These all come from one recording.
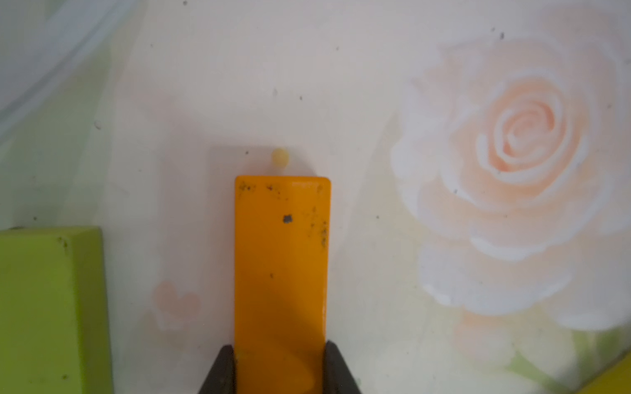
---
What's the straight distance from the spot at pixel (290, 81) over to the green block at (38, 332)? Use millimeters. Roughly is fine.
about 109 mm

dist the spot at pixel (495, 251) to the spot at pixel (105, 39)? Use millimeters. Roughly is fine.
about 153 mm

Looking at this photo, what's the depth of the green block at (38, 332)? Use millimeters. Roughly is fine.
about 74 mm

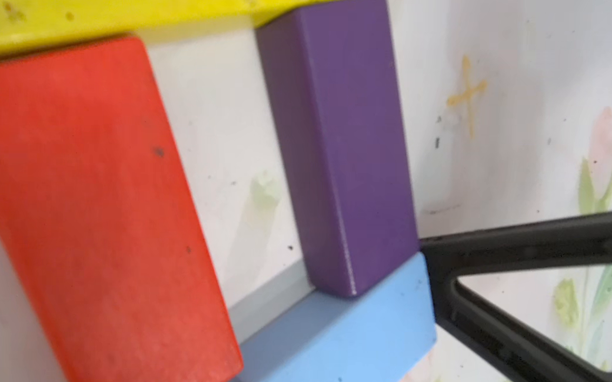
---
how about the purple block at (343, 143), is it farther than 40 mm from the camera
yes

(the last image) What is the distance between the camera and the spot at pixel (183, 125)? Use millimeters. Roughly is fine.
about 81 mm

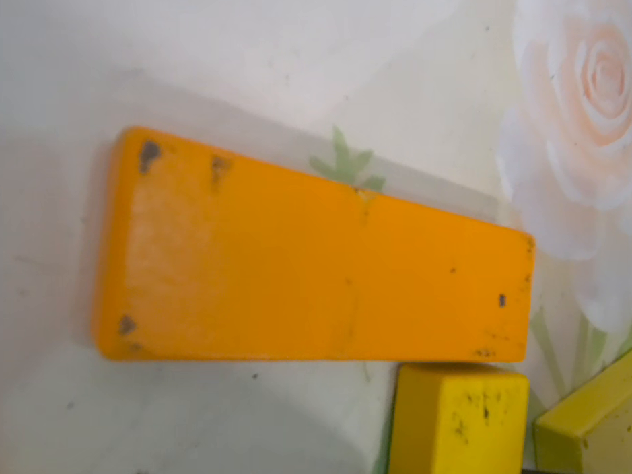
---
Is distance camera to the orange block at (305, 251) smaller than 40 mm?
no

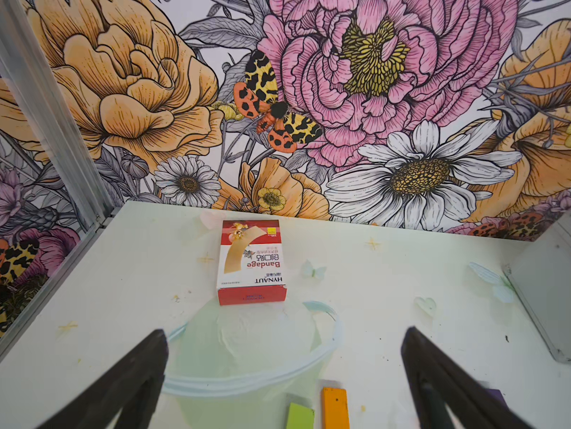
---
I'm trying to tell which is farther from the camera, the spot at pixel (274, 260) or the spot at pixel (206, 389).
the spot at pixel (274, 260)

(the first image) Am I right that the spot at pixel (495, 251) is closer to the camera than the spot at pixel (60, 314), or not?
no

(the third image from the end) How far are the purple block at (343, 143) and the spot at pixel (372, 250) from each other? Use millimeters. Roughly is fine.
about 26 mm

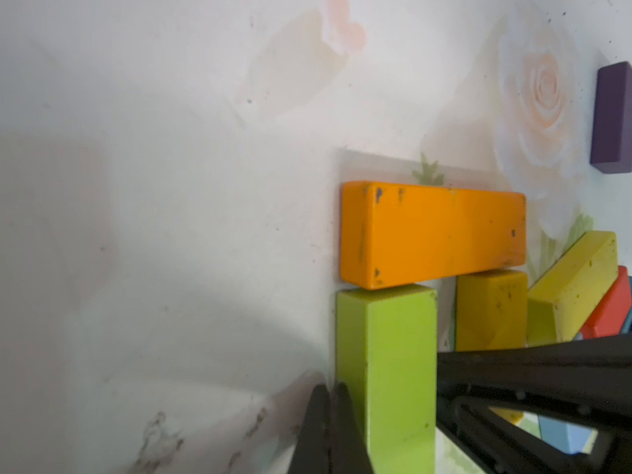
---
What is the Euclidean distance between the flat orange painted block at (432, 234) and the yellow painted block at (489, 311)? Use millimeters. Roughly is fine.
about 43 mm

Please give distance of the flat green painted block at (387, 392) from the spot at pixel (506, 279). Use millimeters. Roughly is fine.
about 68 mm

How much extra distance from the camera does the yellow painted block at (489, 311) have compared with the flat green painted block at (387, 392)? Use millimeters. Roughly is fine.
about 27 mm

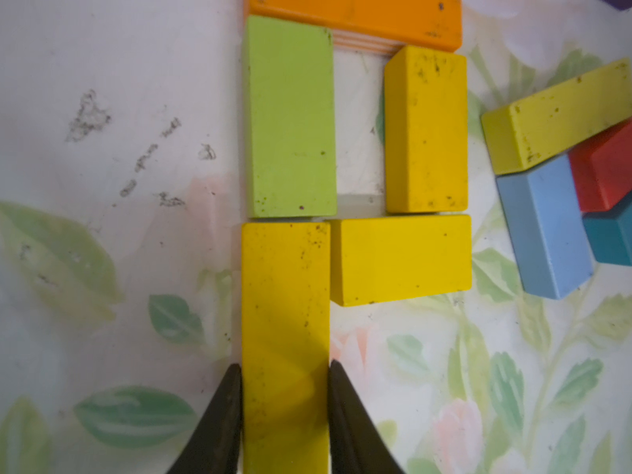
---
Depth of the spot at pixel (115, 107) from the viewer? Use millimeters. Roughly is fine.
about 78 mm

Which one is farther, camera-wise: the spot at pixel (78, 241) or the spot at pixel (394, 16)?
the spot at pixel (394, 16)

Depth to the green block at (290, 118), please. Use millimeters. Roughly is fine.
about 87 mm

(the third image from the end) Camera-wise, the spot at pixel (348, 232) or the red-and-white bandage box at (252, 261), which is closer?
the red-and-white bandage box at (252, 261)

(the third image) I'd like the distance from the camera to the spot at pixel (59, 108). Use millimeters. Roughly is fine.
about 69 mm

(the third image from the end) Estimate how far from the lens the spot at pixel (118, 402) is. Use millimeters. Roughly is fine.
about 68 mm

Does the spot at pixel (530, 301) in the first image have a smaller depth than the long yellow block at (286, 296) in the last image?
no

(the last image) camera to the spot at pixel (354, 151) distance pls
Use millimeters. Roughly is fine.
about 112 mm

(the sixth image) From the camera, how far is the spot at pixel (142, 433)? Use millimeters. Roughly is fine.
about 86 mm

